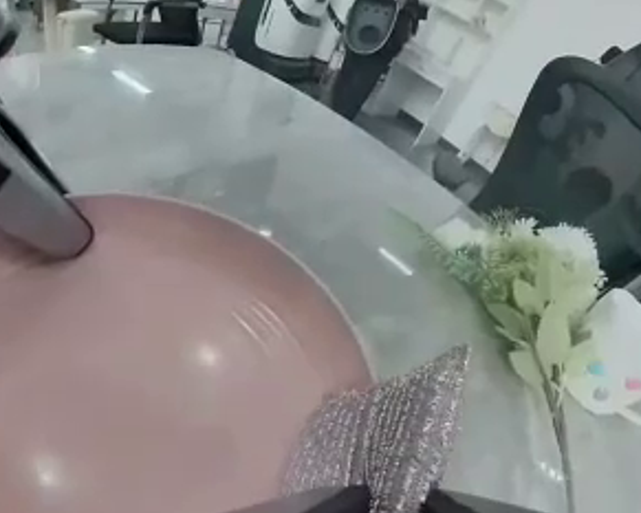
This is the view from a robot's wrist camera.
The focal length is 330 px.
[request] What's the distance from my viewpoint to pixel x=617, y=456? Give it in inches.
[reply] 7.4 inches.
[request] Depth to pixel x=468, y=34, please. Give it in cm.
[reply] 278.0 centimeters.
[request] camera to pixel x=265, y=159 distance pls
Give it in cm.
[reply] 36.4 centimeters.
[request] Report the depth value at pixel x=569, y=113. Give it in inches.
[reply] 19.1 inches.
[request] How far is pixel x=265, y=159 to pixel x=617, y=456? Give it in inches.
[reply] 18.0 inches.
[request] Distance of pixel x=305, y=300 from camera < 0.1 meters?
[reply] No.
